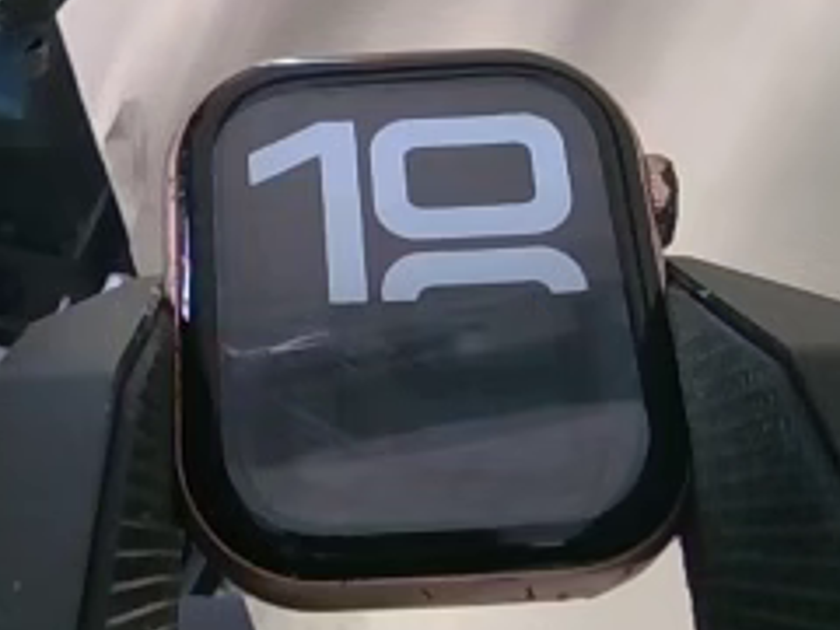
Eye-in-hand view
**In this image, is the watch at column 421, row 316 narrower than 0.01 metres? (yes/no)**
no

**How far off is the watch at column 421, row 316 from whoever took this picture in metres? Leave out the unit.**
0.094

